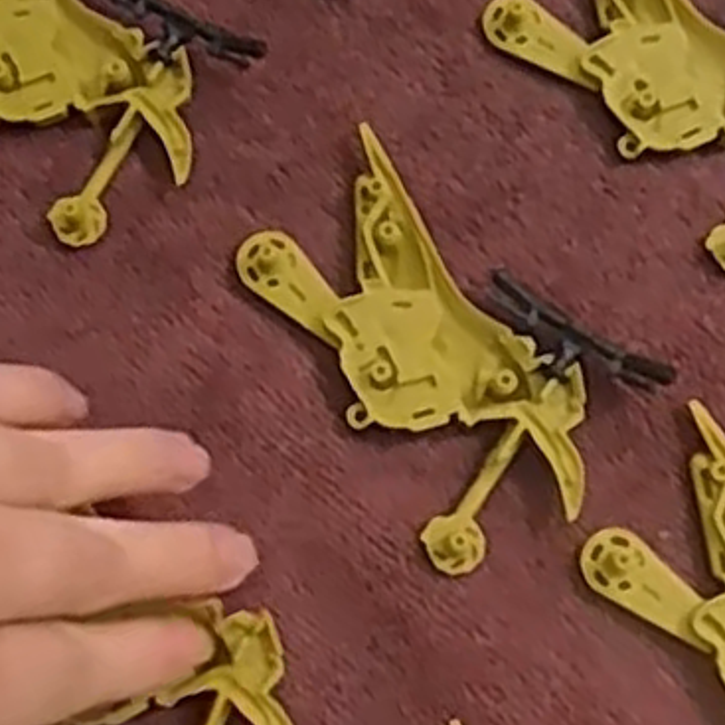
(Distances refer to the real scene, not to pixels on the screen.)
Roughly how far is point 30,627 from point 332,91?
6.51 inches

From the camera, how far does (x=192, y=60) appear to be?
32.6 cm

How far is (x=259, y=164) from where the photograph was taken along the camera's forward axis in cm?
32.8

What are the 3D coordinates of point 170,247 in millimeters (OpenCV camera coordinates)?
(-50, -30, 324)

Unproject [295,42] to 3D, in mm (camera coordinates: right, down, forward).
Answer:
(-18, -86, 334)

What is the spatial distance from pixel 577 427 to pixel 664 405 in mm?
23

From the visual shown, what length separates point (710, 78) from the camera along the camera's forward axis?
326 millimetres

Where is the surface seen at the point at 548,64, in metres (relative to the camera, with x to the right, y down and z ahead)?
(0.049, -0.079, 0.331)

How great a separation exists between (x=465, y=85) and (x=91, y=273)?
111 mm

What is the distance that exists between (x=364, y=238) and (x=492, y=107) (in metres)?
0.052

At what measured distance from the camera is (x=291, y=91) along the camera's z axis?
1.085 ft

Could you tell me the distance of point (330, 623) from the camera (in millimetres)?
306

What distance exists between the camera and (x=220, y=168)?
328 mm

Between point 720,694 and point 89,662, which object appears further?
point 720,694

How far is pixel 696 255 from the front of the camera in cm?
32.4

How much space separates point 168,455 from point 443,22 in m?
0.143

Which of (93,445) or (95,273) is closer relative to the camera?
(93,445)

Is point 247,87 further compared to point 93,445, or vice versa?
point 247,87

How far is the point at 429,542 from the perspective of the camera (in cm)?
30.3

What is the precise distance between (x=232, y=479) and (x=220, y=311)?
43mm

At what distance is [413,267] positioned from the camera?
31.6cm
